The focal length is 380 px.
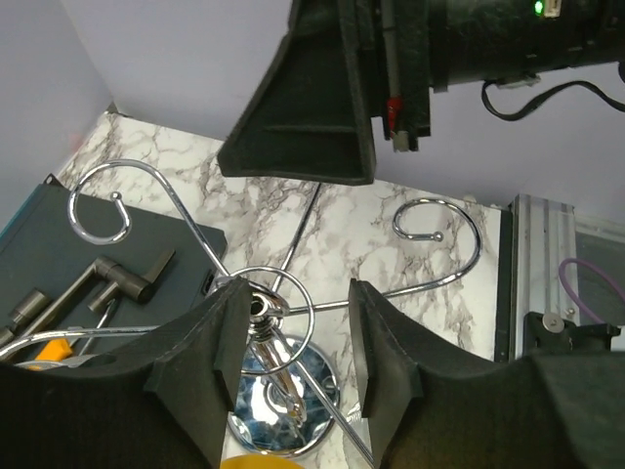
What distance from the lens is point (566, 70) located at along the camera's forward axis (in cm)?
43.8

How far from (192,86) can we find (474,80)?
0.577 m

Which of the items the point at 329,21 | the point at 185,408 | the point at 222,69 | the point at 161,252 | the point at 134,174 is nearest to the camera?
the point at 185,408

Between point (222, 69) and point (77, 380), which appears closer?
point (77, 380)

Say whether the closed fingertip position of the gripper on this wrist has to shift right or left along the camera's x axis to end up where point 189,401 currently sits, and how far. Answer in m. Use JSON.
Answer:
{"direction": "left", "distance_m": 0.020}

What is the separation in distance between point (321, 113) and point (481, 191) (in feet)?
1.846

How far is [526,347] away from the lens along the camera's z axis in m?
0.514

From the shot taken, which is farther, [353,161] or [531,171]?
[531,171]

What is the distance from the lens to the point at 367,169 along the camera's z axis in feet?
0.524

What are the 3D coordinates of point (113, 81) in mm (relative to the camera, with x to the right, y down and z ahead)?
(-356, -278, 668)

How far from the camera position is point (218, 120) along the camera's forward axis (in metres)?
0.681

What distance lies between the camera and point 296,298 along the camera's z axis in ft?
1.765

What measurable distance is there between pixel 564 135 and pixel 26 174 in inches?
30.43

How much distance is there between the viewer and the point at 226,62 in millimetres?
567

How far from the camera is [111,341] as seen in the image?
454 mm

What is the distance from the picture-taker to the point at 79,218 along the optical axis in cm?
53.2

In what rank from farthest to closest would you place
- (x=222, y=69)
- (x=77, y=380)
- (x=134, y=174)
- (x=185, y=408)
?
(x=134, y=174)
(x=222, y=69)
(x=185, y=408)
(x=77, y=380)

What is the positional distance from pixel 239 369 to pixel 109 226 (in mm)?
476

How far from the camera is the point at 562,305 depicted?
55.0cm

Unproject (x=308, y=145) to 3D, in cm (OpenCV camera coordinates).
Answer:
(-0.3, -4.2, 17.2)

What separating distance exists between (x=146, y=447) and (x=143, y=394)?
0.012 metres

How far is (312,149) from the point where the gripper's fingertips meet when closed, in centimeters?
6.4

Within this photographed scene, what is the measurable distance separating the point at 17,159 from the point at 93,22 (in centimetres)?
23.3

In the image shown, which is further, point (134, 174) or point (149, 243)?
point (134, 174)

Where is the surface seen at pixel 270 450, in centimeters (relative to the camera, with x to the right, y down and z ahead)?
(-5.2, 24.1, 43.2)

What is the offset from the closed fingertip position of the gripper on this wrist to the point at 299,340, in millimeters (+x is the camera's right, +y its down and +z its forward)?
(-15, 118, 369)

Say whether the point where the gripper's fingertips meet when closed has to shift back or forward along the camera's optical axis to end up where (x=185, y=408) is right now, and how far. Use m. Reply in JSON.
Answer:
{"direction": "back", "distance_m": 0.071}
